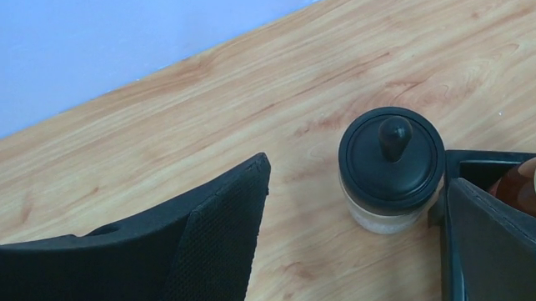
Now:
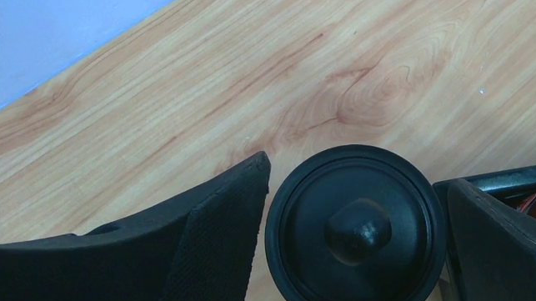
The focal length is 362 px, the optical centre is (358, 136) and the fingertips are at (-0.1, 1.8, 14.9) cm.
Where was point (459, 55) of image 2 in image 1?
[488, 84]
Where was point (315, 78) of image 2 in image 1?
[378, 83]
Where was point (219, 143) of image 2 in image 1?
[302, 114]
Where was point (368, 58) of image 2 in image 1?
[419, 75]
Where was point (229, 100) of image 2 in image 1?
[314, 87]
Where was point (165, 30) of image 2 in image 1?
[280, 32]
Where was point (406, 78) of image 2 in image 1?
[444, 94]
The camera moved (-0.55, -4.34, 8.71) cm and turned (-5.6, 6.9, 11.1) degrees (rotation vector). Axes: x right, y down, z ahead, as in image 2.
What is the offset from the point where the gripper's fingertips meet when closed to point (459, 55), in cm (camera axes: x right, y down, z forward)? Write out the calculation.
Same point in image 1: (488, 84)
Lens distortion: small
With the camera's turn undone = (488, 84) rotated by (5.6, -6.9, -11.1) degrees = (428, 30)
Parallax in x = 428 - 459 = -31 px
Pixels from centre = 428 - 358 = 70 px
Depth = (focal length * move right - pixels from centre * move ahead) / parallax = (362 * (-0.55) - 70 * 8.71) / (-31) = (-199.1 - 609.7) / (-31) = -808.8 / (-31) = 26.1 cm
Right of the camera = (x - centre x) * depth / focal length = (459 - 358) * 26.1 / 362 = 7.3 cm
Down from the camera = (y - centre y) * depth / focal length = (55 - 136) * 26.1 / 362 = -5.8 cm
Offset = (right, down, depth) - fingertips = (7.3, -5.8, 26.1) - (-0.1, 1.8, 14.9) = (7.4, -7.6, 11.2) cm
Between the fingers? no
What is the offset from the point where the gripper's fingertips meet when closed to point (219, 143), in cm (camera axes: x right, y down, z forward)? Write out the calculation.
Same point in image 1: (302, 114)
Lens distortion: small
With the camera's turn undone = (302, 114) rotated by (5.6, -6.9, -11.1) degrees = (249, 93)
Parallax in y = 93 - 143 = -50 px
Pixels from centre = 93 - 136 = -43 px
Depth = (focal length * move down - pixels from centre * move ahead) / parallax = (362 * (-4.34) - (-43) * 8.71) / (-50) = (-1571.08 - (-374.53)) / (-50) = -1196.55 / (-50) = 23.9 cm
Right of the camera = (x - centre x) * depth / focal length = (219 - 358) * 23.9 / 362 = -9.2 cm
Down from the camera = (y - centre y) * depth / focal length = (143 - 136) * 23.9 / 362 = 0.5 cm
Offset = (right, down, depth) - fingertips = (-9.2, 0.5, 23.9) - (-0.1, 1.8, 14.9) = (-9.1, -1.3, 9.0) cm
Between the fingers? no
